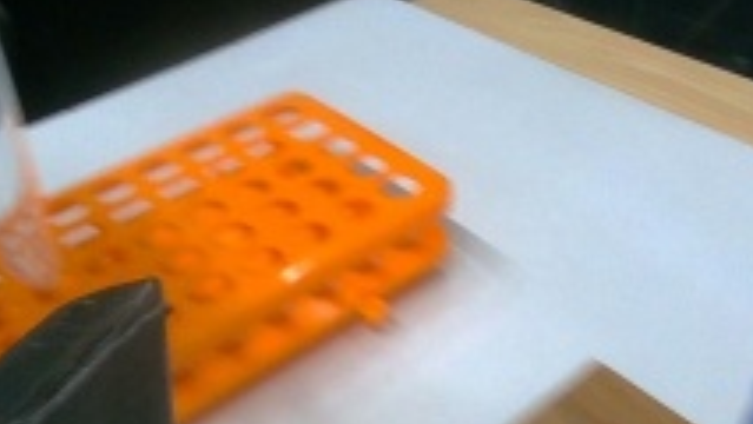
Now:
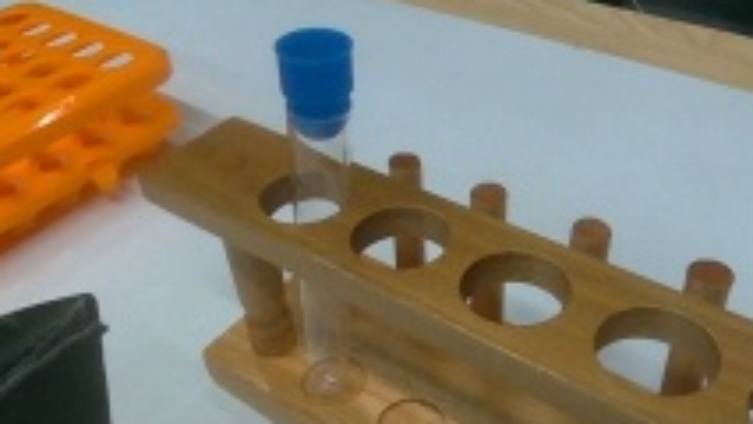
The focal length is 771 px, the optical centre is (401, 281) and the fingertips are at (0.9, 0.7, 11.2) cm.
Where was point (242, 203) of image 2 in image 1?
out of view
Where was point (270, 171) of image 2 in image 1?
out of view
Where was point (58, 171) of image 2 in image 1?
[328, 300]
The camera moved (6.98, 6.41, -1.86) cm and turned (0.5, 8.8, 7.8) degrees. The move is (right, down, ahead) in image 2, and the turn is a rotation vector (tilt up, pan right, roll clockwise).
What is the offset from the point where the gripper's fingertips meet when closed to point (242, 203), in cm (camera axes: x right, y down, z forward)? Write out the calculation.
In image 1: out of view, so can't triangulate
Depth ≈ 18.9 cm
Right of the camera = (x - centre x) * depth / focal length = (242 - 401) * 18.9 / 771 = -3.9 cm
Down from the camera = (y - centre y) * depth / focal length = (203 - 281) * 18.9 / 771 = -1.9 cm
From the fingertips = (right, down, depth) - fingertips = (-3.9, -1.9, 18.9) - (0.9, 0.7, 11.2) = (-4.8, -2.6, 7.7) cm
Is that point where the fingertips would close? no
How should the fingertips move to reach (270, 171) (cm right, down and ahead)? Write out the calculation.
In image 1: out of view, so can't triangulate
Depth ≈ 19.8 cm
Right of the camera = (x - centre x) * depth / focal length = (270 - 401) * 19.8 / 771 = -3.4 cm
Down from the camera = (y - centre y) * depth / focal length = (171 - 281) * 19.8 / 771 = -2.8 cm
From the fingertips = (right, down, depth) - fingertips = (-3.4, -2.8, 19.8) - (0.9, 0.7, 11.2) = (-4.3, -3.5, 8.6) cm
Is that point where the fingertips would close? no
